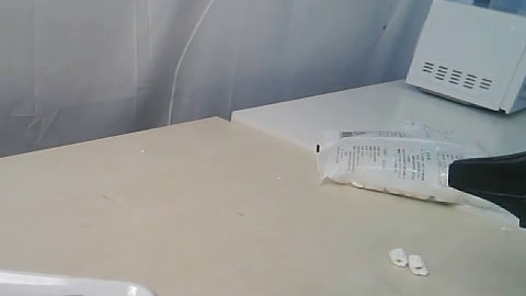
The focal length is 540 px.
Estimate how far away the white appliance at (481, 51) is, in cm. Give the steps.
True size ≈ 25.0 cm
Opposite edges: (471, 105), (490, 9)
Size in pixels = √((490 - 471)² + (105 - 9)²) = 98 px
Depth = focal length · true size / size in pixels = 540 · 25.0 / 98 = 137.8 cm
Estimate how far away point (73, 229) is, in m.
0.627
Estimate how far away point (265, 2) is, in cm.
126.8
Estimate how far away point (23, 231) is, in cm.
60.9
